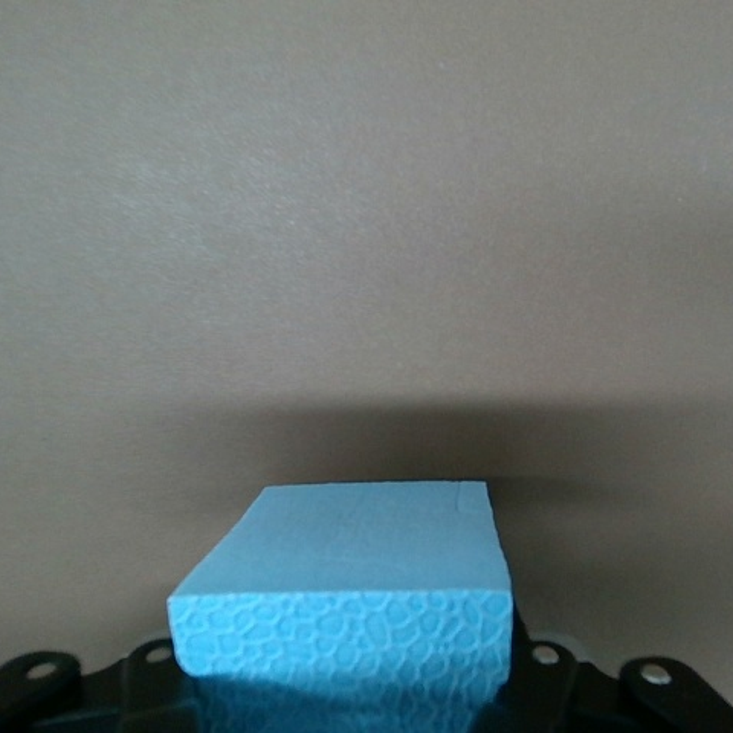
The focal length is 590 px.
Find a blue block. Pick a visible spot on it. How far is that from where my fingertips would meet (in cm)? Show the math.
Where the fingertips would meet: pixel (372, 596), depth ≈ 16.4 cm
Blue block: pixel (359, 596), depth ≈ 10.0 cm
Forward = object depth - fingertip depth = 10.0 - 16.4 = -6.4 cm
Right of the fingertips ≈ 0.2 cm
Down from the fingertips ≈ -2.4 cm
Straight-line distance = √(forward² + right² + down²) = √((-6.4)² + 0.2² + (-2.4)²) = 6.8 cm
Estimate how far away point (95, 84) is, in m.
0.15
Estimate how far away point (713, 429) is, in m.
0.17
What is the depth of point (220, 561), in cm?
11.3
